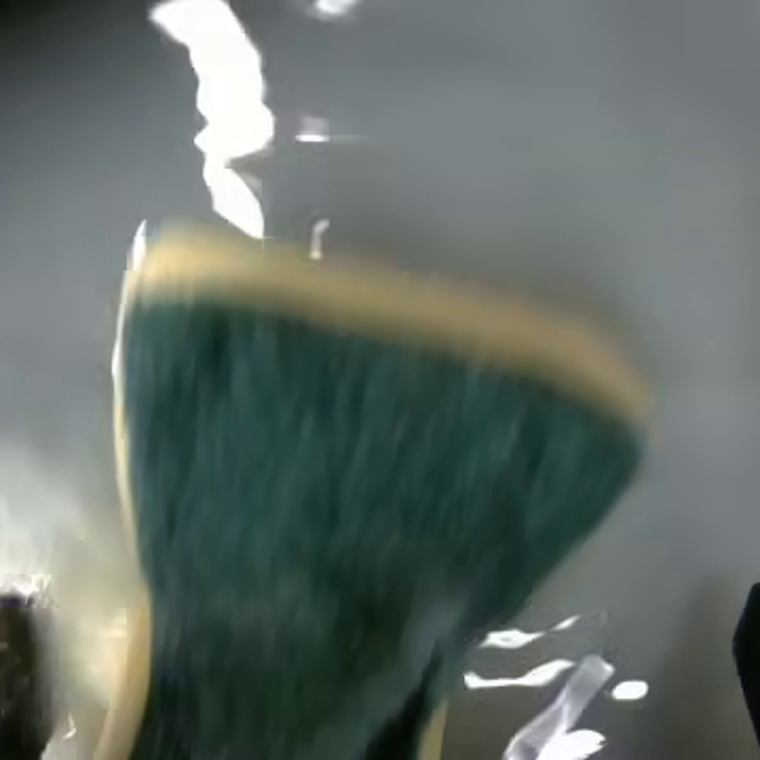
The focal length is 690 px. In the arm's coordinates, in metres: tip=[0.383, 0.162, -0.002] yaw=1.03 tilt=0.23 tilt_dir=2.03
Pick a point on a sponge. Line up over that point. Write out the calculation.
Sponge: pixel (381, 423)
Spot straight below the gripper: (391, 624)
Gap right in the picture ≈ -0.001 m
Gap up in the picture ≈ 0.029 m
Picture right, in the arm's axes = (cos(yaw), sin(yaw)) = (cos(1.03), sin(1.03)) = (0.515, 0.857)
Picture up, in the arm's axes = (-sin(yaw), cos(yaw)) = (-0.857, 0.515)
Move = gap right × picture right + gap up × picture up = -0.001 × (0.515, 0.857) + 0.029 × (-0.857, 0.515) = (-0.025, 0.014) m
Goal = tip + move = (0.383, 0.162) + (-0.025, 0.014) = (0.358, 0.176) m
Length of the move = √((-0.025)² + 0.014²) = 0.029 m
Lined up already (within 0.02 m)? 0.029 ≥ 0.02, so no
